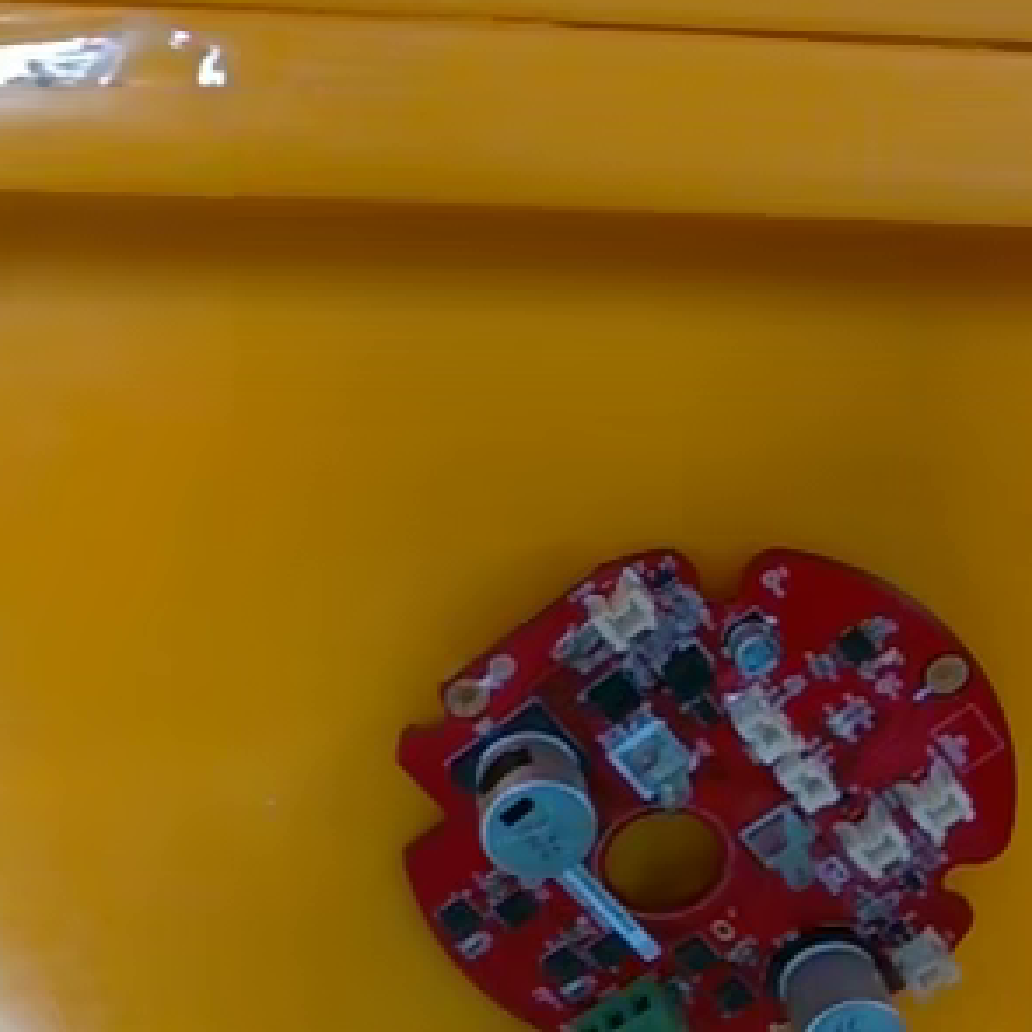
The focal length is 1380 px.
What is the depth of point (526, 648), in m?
0.20
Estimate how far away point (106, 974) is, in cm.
21.5
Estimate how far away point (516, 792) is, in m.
0.19
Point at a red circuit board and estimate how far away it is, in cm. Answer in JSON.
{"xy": [865, 690], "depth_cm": 20.2}
